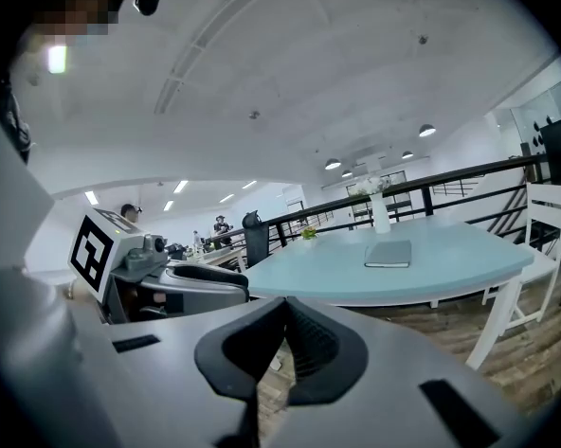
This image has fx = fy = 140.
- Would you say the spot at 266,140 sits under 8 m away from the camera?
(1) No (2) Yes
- 2
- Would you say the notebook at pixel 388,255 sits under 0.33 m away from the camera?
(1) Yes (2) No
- 2
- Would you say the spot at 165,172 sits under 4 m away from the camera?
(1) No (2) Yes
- 2
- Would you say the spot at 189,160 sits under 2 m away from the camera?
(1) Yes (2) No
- 2
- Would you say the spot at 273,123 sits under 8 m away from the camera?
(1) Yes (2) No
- 1
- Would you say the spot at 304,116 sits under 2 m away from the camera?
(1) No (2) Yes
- 1
